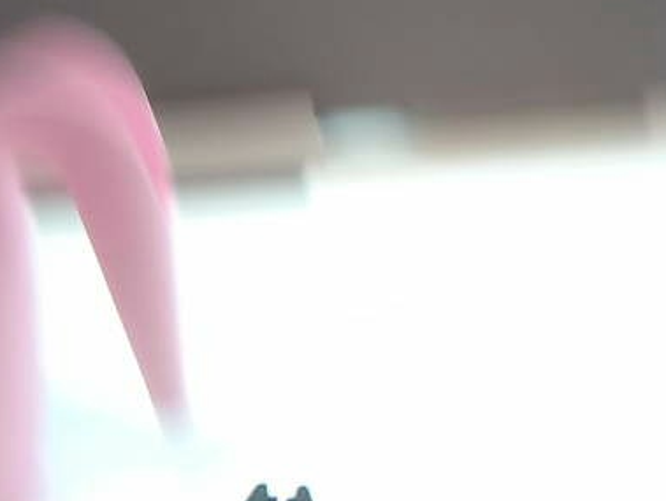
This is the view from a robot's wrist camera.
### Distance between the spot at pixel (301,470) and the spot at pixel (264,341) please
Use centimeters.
12.2

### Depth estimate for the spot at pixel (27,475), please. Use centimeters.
35.5

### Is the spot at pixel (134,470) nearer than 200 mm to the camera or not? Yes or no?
No

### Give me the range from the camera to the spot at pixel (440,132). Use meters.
0.760

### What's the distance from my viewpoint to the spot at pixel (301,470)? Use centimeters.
36.1

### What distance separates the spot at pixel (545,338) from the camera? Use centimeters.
43.4

